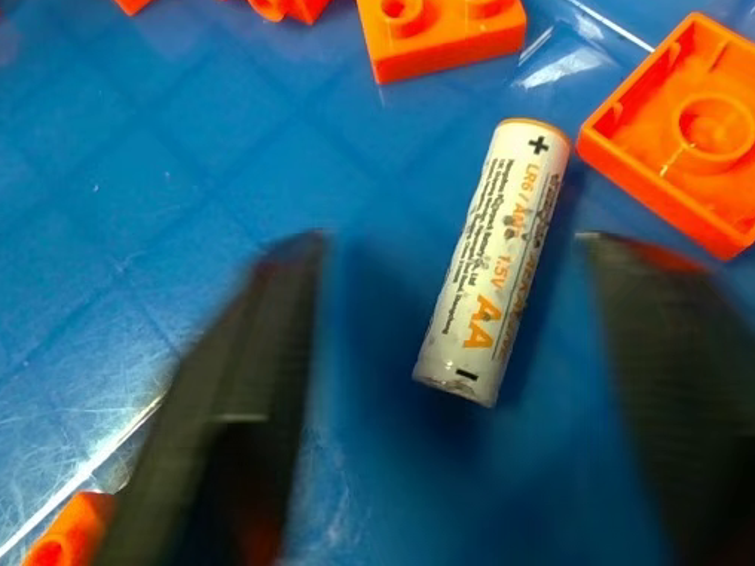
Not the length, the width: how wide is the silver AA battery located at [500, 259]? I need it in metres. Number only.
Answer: 0.014
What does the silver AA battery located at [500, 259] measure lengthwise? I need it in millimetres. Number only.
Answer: 51
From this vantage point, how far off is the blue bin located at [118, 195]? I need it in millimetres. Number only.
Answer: 128
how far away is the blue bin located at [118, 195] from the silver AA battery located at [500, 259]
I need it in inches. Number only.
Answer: 3.3
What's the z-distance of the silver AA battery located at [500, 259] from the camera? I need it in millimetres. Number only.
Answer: 100
